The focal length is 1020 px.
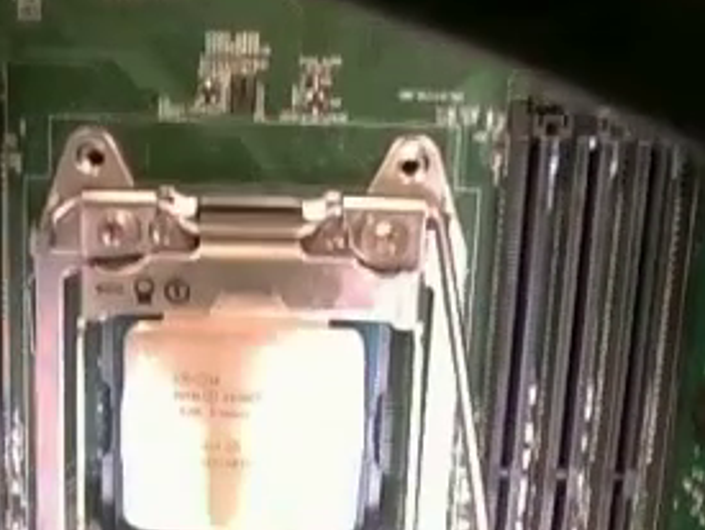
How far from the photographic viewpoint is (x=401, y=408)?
0.600 feet

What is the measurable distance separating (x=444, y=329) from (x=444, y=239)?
0.63 inches

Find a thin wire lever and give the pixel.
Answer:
(470,477)

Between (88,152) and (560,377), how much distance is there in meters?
0.092

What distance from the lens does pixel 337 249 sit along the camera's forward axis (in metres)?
0.175

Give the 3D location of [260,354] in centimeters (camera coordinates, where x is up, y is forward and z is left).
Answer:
(-1.6, 17.4, 1.6)

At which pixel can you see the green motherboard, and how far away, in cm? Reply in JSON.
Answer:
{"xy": [208, 37], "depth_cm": 17.4}

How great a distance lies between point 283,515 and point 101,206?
0.064 metres

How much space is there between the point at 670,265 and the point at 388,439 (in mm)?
56

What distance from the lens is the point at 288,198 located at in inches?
7.02

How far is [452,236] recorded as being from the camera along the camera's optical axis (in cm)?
18.2

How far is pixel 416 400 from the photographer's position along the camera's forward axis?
0.184 m

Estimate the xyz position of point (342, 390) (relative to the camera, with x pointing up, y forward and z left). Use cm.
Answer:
(-2.2, 17.7, 0.2)

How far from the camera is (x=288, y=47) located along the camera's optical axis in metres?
0.176

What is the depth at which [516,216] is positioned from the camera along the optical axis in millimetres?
182

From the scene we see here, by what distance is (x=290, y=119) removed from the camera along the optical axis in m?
0.177

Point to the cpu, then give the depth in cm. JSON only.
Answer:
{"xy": [244, 433], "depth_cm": 17.6}
